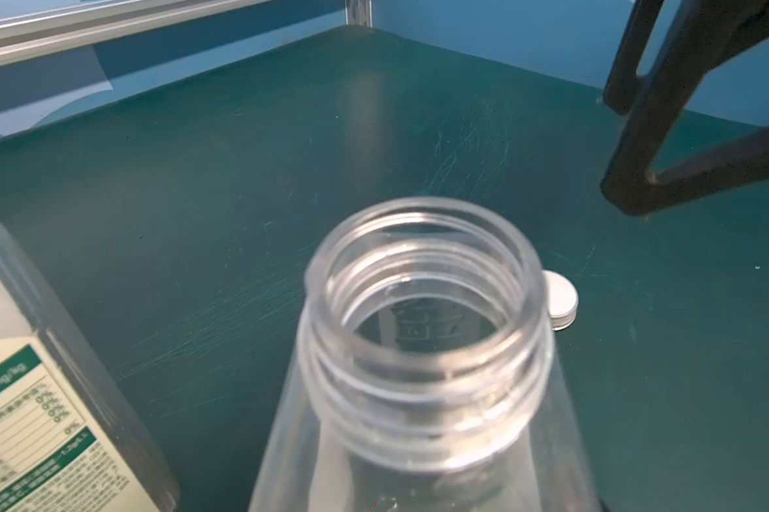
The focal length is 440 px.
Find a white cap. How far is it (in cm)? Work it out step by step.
Location: (563, 295)
Endpoints: (559, 274), (565, 327)
Apparent size = √((565 - 559)² + (327 - 274)²) = 53 px
Actual size ≈ 3.3 cm
Distance from the camera = focal length × actual size / apparent size = 440 × 3.3 / 53 = 27.4 cm
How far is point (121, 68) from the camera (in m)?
0.488
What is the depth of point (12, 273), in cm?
11.3
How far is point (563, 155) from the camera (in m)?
0.415
